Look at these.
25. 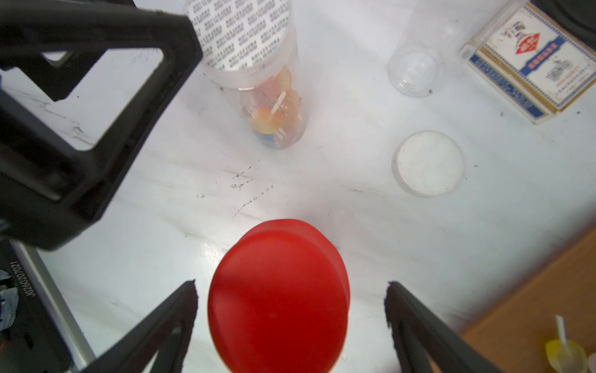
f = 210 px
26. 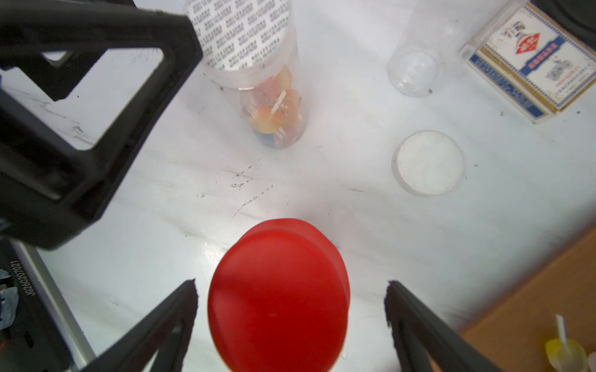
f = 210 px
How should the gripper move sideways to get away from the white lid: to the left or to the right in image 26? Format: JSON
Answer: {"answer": "left"}
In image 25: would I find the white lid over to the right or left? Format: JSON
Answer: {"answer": "right"}
